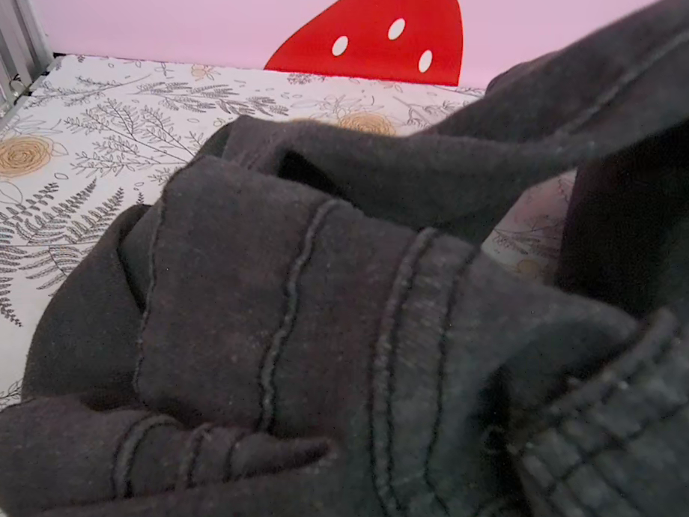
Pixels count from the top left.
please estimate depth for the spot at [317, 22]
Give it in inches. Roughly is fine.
The range from the camera to the spot at [317, 22] is 15 in.
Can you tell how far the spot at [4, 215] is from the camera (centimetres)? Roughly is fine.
The spot at [4, 215] lies at roughly 27 cm from the camera.
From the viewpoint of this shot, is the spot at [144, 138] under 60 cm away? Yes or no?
yes
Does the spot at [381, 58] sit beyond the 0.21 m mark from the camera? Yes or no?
yes
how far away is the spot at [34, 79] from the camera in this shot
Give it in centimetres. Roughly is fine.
In camera coordinates, the spot at [34, 79] has a depth of 38 cm.
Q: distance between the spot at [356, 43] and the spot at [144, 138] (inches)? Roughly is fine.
Measured in 3D, the distance from the spot at [356, 43] to the spot at [144, 138] is 7 in.
